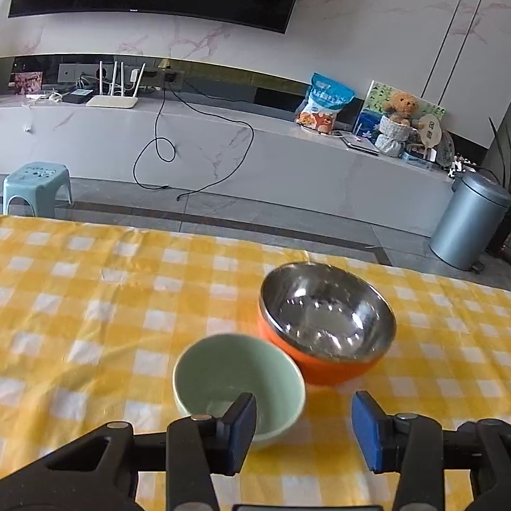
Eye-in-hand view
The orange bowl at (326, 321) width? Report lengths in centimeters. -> About 12.5cm, judging by the image.
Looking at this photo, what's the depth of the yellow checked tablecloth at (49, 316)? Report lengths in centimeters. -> The depth is 31.3cm.
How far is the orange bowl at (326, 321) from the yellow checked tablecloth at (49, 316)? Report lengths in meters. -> The distance is about 0.275m.
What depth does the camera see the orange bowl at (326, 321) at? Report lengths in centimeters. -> That's 36.7cm.
